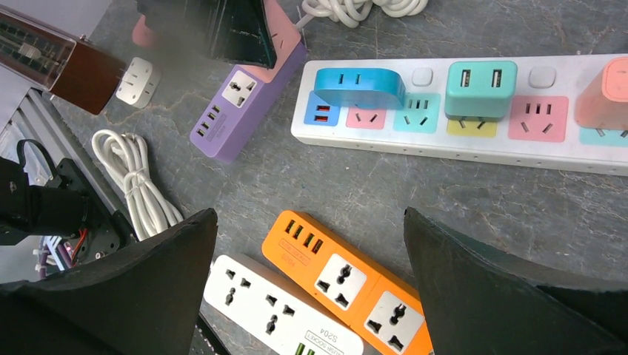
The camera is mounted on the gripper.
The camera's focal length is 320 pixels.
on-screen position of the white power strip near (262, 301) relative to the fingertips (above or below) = below
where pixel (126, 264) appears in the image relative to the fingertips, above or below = below
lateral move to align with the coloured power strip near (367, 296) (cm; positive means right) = 4
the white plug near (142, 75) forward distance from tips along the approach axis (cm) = 30
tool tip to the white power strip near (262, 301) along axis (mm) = 13
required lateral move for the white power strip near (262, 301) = left
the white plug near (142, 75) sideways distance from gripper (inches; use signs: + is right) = -9
